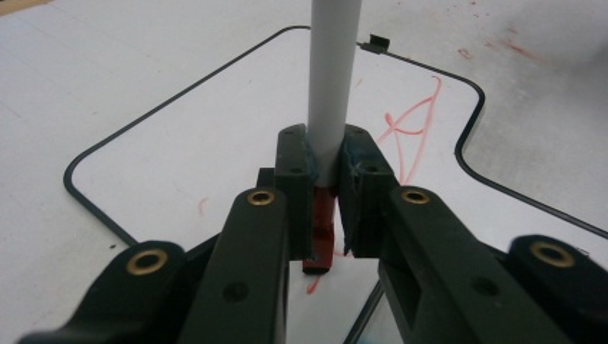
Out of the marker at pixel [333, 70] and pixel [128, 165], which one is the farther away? pixel [128, 165]
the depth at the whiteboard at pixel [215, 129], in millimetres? 177
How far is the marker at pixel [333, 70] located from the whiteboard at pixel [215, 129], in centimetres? 10.8
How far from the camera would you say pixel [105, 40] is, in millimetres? 247
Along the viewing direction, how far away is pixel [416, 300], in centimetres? 6.8
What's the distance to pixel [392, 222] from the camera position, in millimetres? 76
